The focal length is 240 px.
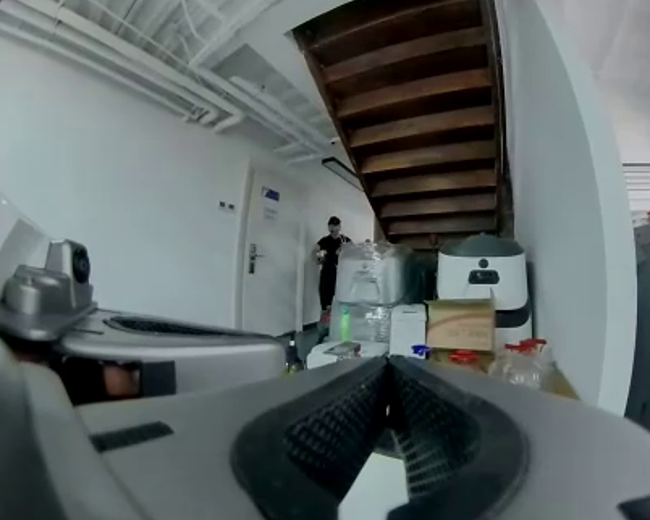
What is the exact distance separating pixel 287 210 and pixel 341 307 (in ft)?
6.309

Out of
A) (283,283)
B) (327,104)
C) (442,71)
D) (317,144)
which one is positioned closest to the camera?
(442,71)

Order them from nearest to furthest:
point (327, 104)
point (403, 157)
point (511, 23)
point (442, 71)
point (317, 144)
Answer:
point (511, 23) → point (442, 71) → point (327, 104) → point (403, 157) → point (317, 144)

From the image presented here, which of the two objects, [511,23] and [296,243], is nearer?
[511,23]

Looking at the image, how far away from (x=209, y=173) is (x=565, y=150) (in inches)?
110.21

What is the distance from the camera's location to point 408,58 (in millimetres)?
1201

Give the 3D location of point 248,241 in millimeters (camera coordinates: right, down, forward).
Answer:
(-864, -200, 2805)

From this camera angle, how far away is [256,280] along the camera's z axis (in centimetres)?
289.3

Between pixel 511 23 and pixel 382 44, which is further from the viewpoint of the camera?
pixel 382 44

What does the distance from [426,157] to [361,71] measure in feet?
2.741

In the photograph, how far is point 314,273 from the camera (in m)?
3.668

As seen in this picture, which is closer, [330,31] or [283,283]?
[330,31]

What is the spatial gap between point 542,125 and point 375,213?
180.3cm

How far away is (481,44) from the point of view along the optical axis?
916 mm

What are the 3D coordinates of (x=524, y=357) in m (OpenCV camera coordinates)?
(0.757, 0.417, 0.724)

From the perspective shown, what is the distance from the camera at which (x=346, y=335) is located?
1.228m

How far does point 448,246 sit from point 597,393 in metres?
1.055

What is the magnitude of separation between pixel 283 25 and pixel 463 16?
1.116 meters

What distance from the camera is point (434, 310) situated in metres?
1.068

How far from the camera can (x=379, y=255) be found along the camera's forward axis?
1621 millimetres

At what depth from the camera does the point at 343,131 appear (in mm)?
1838

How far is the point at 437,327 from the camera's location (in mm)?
1028

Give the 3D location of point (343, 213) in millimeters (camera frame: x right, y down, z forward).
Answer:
(297, -777, 4102)
